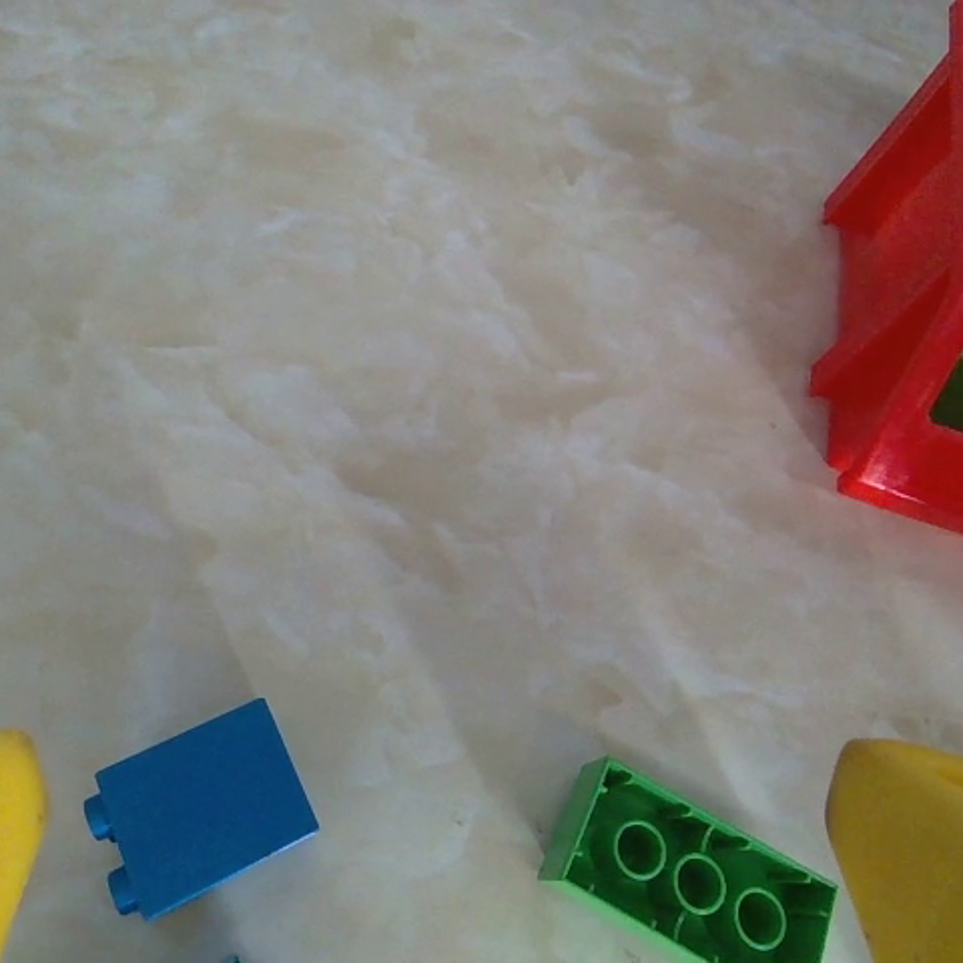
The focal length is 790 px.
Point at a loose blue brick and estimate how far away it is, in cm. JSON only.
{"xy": [205, 809], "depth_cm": 16.6}
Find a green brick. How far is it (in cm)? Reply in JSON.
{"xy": [689, 873], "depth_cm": 19.1}
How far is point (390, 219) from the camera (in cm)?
28.9
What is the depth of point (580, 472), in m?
0.255
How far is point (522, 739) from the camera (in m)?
0.215
